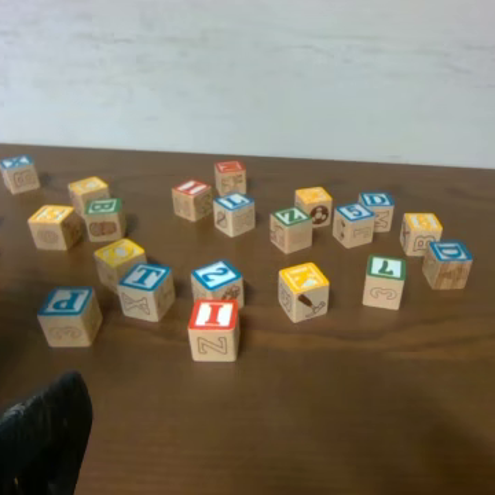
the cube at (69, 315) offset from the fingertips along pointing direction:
7 inches
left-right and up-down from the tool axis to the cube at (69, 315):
Left 6 inches; down 4 inches
